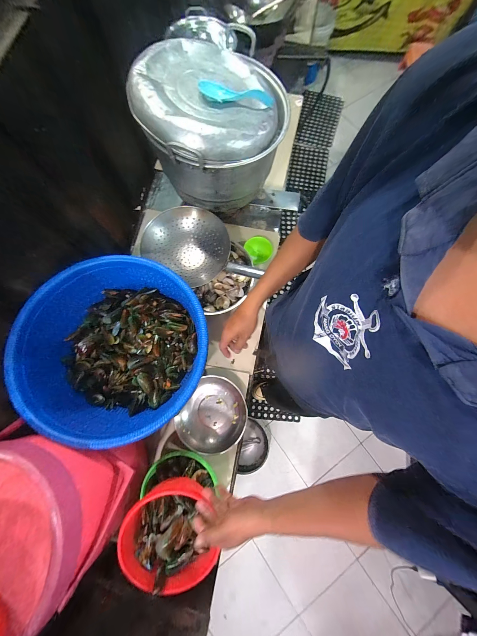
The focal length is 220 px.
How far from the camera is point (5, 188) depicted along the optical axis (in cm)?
56.5

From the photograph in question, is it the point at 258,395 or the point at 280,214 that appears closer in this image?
the point at 280,214

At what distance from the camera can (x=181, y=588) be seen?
19.54 inches

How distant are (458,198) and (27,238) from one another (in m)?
0.917

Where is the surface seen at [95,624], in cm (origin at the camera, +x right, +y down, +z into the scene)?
(-32.9, 70.3, 50.9)

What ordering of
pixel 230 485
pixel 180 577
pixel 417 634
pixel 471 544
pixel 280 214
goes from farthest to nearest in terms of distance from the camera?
pixel 417 634 → pixel 280 214 → pixel 230 485 → pixel 180 577 → pixel 471 544

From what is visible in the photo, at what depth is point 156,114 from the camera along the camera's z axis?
0.524 meters

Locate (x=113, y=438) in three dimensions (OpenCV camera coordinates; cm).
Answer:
(-29.1, 28.0, 51.7)

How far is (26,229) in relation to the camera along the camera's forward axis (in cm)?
63.3

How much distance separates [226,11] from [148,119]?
1091mm

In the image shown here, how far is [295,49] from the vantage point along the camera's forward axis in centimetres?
116.8

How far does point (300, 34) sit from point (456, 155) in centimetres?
207.1

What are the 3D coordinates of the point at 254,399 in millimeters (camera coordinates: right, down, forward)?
(103, 508, 1391)

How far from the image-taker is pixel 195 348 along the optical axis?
0.709 m

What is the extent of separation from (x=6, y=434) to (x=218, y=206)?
33.62 inches

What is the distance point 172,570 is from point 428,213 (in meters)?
0.790

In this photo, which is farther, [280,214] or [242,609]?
[242,609]

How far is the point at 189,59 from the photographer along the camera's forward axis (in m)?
0.605

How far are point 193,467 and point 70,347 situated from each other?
1.727ft

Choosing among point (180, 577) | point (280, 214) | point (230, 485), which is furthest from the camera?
point (280, 214)

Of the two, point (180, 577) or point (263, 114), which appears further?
point (263, 114)

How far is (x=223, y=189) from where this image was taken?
2.210ft

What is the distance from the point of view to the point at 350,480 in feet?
1.219
